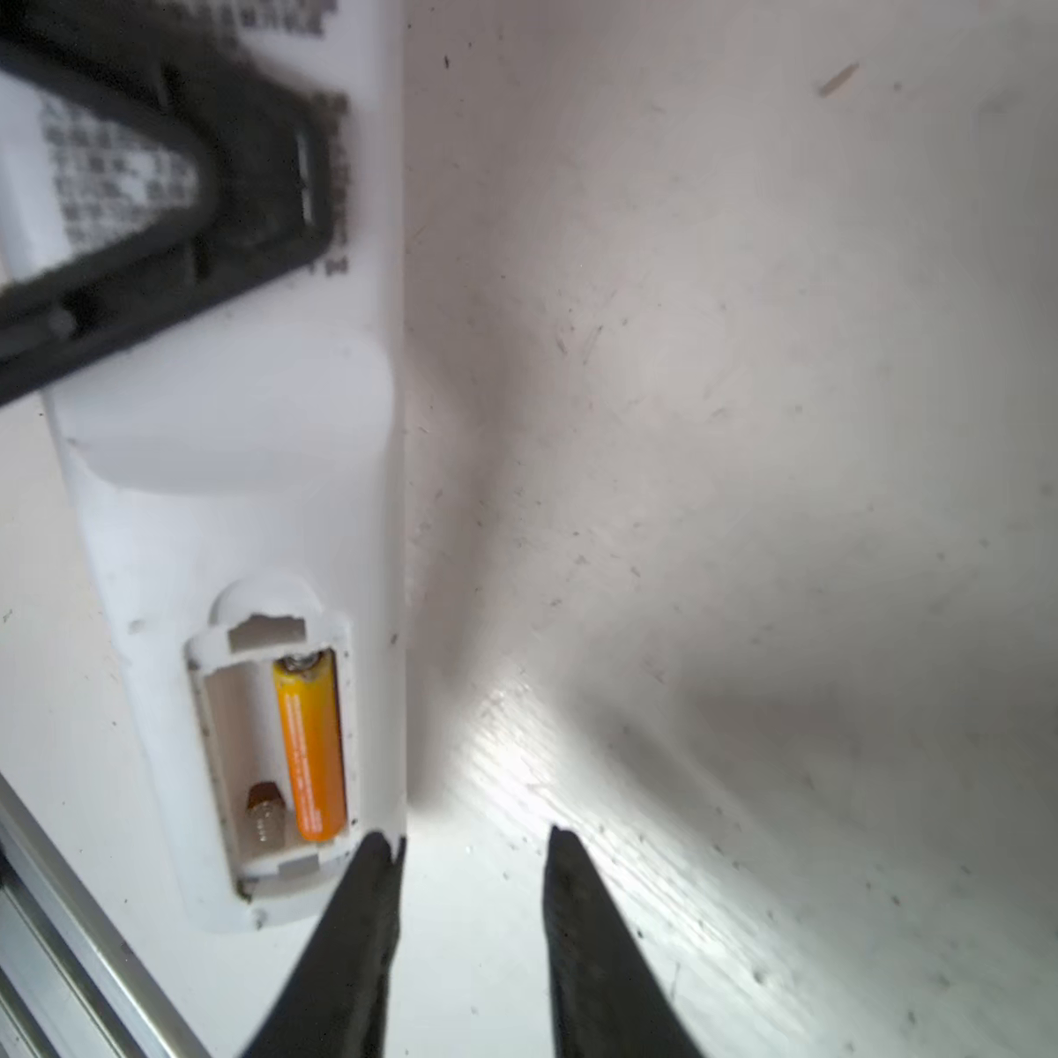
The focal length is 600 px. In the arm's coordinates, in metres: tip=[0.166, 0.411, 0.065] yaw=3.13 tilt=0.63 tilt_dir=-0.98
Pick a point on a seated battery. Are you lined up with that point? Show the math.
Seated battery: pixel (310, 746)
Spot straight below the gripper: (543, 752)
Gap right in the picture: about -0.033 m
Gap up in the picture: about 0.012 m
Picture right, in the arm's axes = (cos(yaw), sin(yaw)) = (cos(3.13), sin(3.13)) = (-1.000, 0.012)
Picture up, in the arm's axes = (-sin(yaw), cos(yaw)) = (-0.012, -1.000)
Move = gap right * picture right + gap up * picture up = -0.033 * (-1.000, 0.012) + 0.012 * (-0.012, -1.000) = (0.033, -0.012) m
Target = tip + move = (0.166, 0.411) + (0.033, -0.012) = (0.199, 0.399) m
Distance to move = sqrt(0.033^2 + (-0.012)^2) = 0.035 m
Lined up (within 0.02 m)? 0.035 >= 0.02, so no
